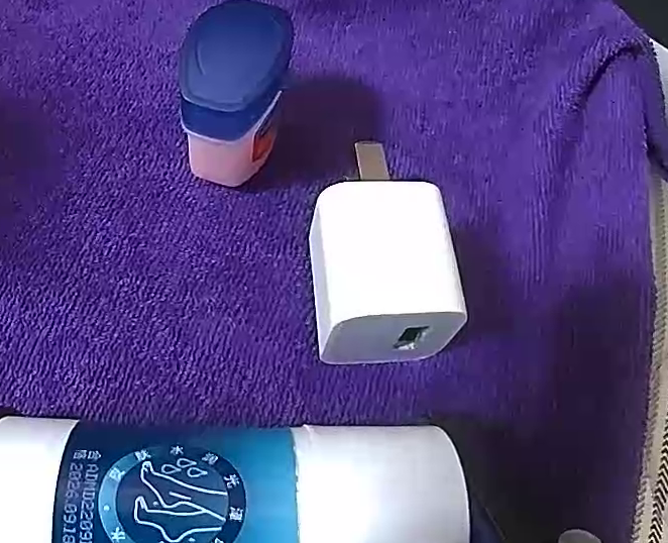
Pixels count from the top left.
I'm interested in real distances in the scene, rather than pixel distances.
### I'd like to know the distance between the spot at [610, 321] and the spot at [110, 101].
130 mm

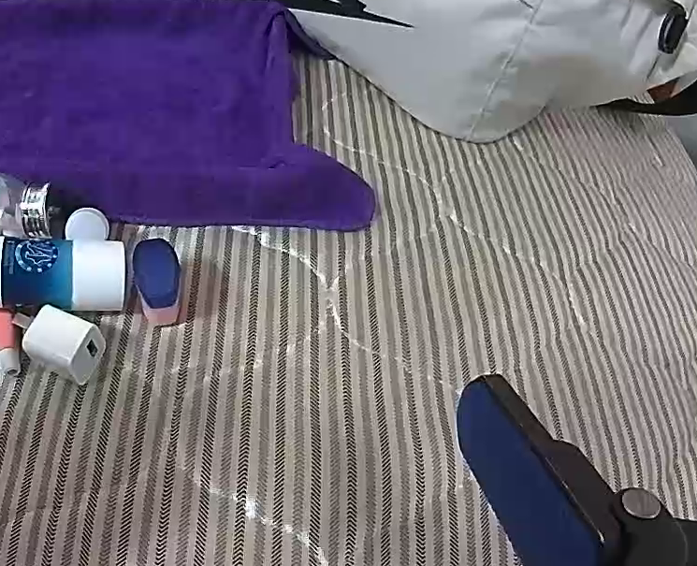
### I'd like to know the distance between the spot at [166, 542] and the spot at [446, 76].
320 mm

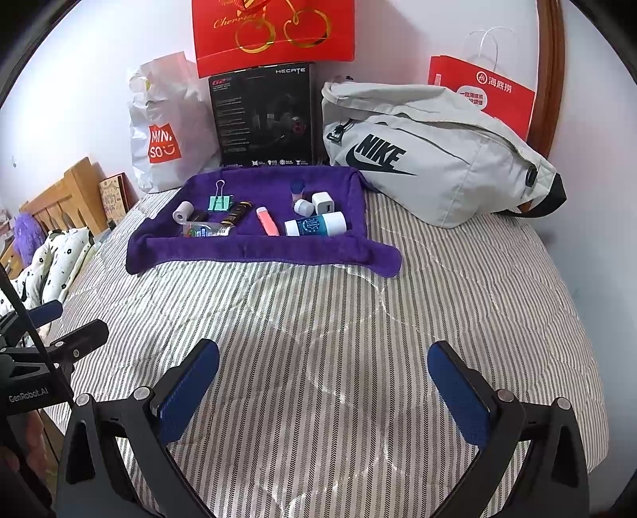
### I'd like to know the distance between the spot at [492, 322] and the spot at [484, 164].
199 mm

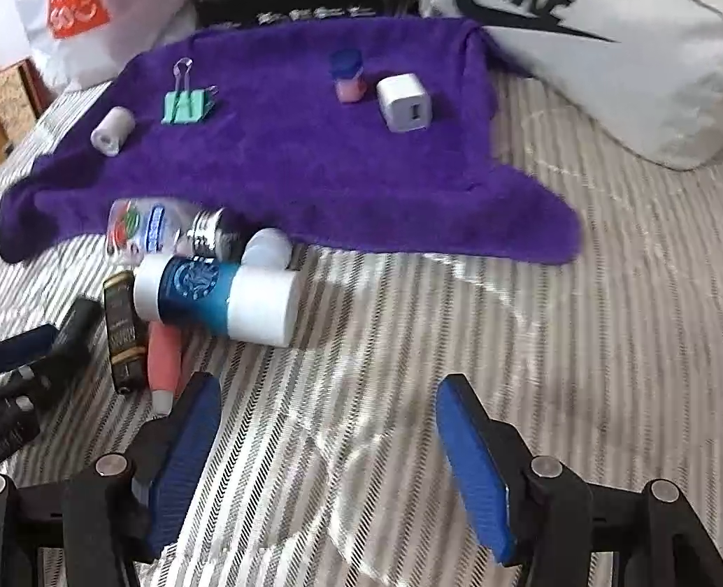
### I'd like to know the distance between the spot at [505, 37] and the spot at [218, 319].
275 mm

